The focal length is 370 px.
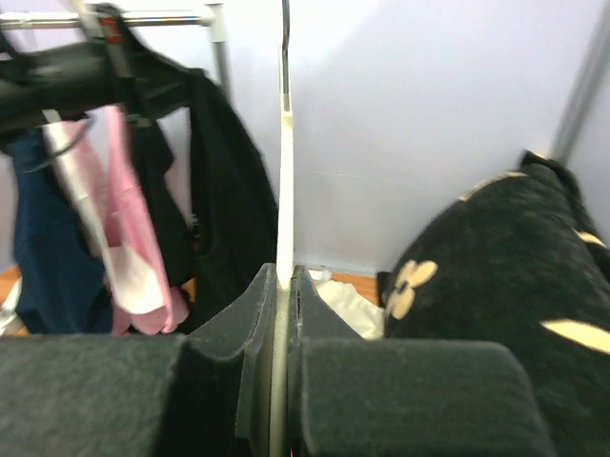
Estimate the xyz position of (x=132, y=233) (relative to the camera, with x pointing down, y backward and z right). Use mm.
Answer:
(10, -485, -224)

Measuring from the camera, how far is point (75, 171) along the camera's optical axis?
0.44 meters

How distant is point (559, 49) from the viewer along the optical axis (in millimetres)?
591

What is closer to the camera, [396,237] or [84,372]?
[84,372]

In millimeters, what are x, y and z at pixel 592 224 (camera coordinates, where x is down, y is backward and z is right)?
(-3, -540, 427)

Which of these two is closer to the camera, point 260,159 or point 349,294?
point 260,159

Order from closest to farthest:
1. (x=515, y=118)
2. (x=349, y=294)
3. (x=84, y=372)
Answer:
(x=84, y=372)
(x=515, y=118)
(x=349, y=294)

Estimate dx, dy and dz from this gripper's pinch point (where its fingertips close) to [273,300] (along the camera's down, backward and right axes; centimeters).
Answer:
(0.2, 4.2, -0.2)

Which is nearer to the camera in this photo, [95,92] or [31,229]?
[95,92]

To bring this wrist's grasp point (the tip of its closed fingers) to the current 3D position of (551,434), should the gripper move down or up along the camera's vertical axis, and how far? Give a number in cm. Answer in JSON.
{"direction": "down", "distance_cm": 13.0}

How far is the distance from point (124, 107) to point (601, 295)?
496 millimetres

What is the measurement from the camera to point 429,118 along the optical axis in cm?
69.7

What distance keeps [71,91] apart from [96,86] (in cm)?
2.1

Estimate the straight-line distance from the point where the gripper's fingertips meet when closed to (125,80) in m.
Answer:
0.28

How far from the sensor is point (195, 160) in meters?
0.42

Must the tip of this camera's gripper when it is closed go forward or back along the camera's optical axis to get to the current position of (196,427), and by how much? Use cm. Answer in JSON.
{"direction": "back", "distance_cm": 10.6}

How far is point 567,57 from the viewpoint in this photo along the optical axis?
0.59 m

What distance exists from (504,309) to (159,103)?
40.5 cm

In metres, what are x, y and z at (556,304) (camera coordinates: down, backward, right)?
(0.075, -0.354, 0.245)

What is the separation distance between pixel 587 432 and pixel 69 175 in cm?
54.9

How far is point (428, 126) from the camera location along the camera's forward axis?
704mm

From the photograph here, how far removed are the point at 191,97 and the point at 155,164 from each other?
0.10 metres

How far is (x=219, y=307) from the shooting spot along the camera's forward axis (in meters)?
0.45

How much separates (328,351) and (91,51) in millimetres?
374

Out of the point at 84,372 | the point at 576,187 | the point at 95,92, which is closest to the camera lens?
the point at 84,372

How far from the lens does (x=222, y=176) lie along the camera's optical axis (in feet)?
1.35

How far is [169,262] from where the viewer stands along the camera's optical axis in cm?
45.5
